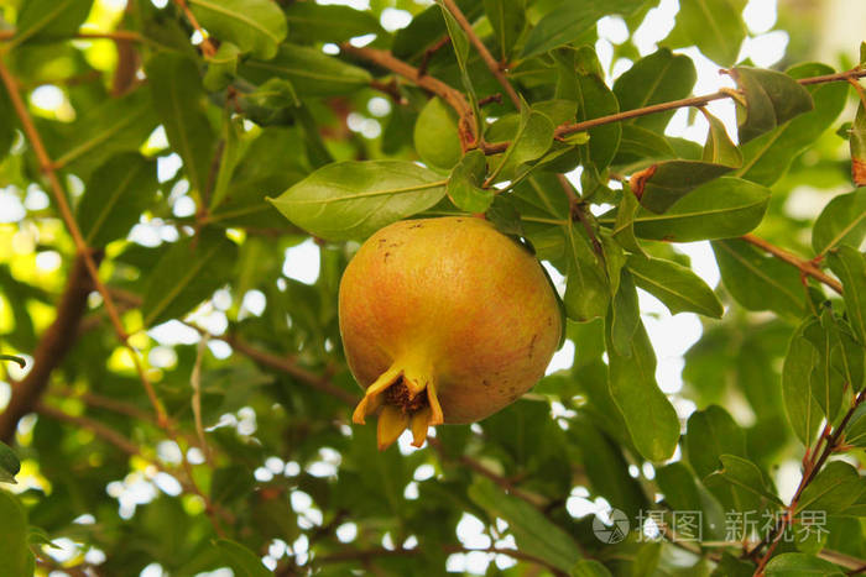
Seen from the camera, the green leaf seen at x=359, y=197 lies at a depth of 45.3 cm.
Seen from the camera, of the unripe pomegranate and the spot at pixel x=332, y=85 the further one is the spot at pixel x=332, y=85.
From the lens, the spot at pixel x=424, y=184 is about 45.5 cm away.
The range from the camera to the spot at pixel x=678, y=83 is 51.3 cm.
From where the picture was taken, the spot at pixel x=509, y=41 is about 53.6 cm away.
